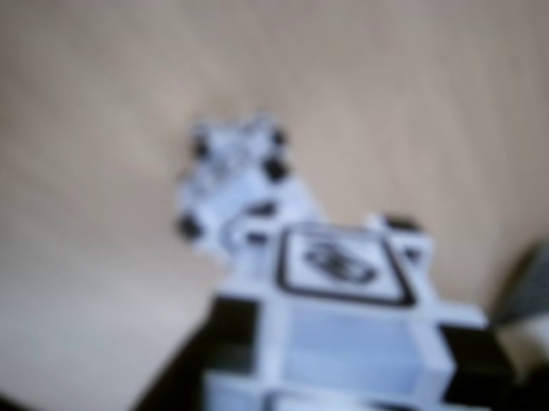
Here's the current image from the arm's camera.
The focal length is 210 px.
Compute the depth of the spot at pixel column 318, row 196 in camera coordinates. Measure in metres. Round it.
0.19 metres
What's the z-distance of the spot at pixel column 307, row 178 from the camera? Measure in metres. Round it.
0.19 metres
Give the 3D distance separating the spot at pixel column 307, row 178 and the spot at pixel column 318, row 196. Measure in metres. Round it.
0.02 metres
